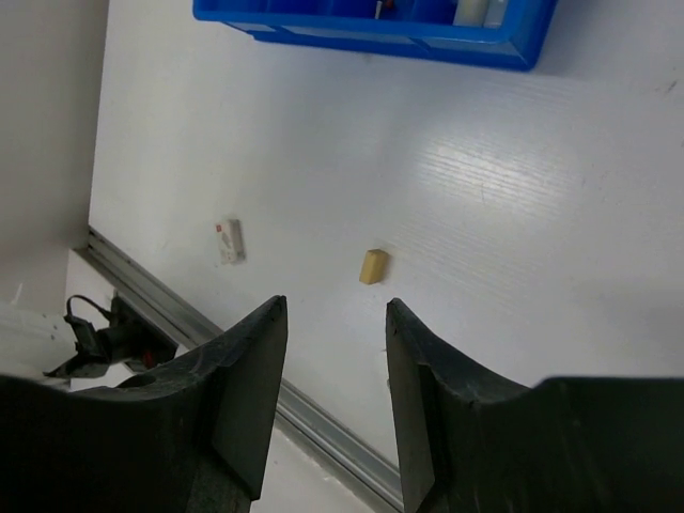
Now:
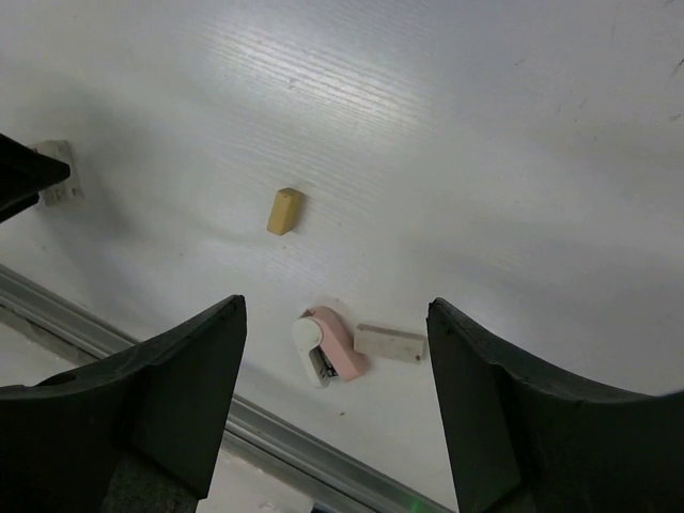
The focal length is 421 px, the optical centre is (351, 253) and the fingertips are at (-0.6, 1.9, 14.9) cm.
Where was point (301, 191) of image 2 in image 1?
[386, 252]
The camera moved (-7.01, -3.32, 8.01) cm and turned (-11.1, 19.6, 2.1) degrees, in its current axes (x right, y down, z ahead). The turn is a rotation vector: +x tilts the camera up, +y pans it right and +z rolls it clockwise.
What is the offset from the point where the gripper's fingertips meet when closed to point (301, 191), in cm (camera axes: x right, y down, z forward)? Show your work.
In image 1: (386, 252)
Lens distortion: small
With the camera's turn undone = (386, 252) rotated by (11.1, -19.6, -2.1) degrees = (237, 169)
Disparity in x = 237 - 301 = -64 px
Pixels from centre = 237 - 351 = -114 px
Depth = (focal length · move right - pixels from centre · move ahead) / disparity = (421 · (-7.01) - (-114) · 8.01) / (-64) = (-2951.21 - (-913.14)) / (-64) = -2038.07 / (-64) = 31.8 cm
Right of the camera = (x - centre x) · depth / focal length = (301 - 351) · 31.8 / 421 = -3.8 cm
Down from the camera = (y - centre y) · depth / focal length = (191 - 253) · 31.8 / 421 = -4.7 cm
Offset = (right, down, depth) - fingertips = (-3.8, -4.7, 31.8) - (-0.6, 1.9, 14.9) = (-3.2, -6.6, 16.9) cm
Between the fingers? no
